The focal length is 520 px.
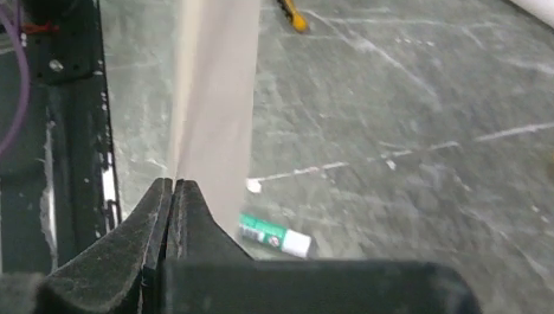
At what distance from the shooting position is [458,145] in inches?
19.43

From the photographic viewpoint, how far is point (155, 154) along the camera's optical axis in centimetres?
49.1

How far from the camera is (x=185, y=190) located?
0.434ft

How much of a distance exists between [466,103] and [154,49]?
0.308 metres

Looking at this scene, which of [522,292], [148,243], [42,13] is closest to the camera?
[148,243]

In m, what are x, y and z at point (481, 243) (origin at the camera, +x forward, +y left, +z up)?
(0.472, -0.170, -0.072)

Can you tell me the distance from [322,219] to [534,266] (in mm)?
175

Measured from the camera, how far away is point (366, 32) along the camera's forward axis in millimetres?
523

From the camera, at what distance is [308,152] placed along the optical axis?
0.492 m

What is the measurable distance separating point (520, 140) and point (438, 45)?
0.113 metres

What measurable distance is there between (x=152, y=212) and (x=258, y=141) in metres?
0.384

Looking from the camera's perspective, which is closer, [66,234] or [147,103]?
[66,234]

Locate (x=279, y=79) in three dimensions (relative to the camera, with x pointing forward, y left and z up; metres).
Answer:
(0.511, -0.001, 0.076)

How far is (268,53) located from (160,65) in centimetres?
11.1

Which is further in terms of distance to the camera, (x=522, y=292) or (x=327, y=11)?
(x=327, y=11)

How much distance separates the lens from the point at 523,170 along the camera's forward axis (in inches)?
19.20

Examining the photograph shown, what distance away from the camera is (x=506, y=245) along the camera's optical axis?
18.54 inches

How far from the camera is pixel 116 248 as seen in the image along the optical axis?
9.2 centimetres

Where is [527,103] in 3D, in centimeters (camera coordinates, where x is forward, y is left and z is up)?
(50.3, -22.4, 5.0)

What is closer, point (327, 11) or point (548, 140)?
point (548, 140)

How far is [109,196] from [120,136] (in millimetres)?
60

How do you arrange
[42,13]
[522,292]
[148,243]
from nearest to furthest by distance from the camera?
[148,243]
[522,292]
[42,13]

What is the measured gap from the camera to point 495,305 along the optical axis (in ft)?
1.506
